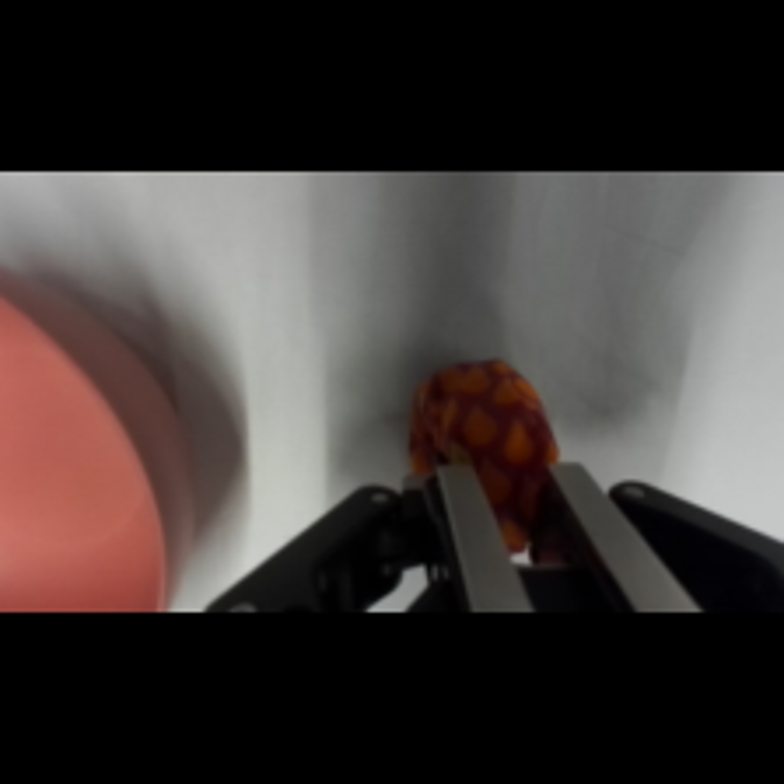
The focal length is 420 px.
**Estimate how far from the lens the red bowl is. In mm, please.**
175 millimeters

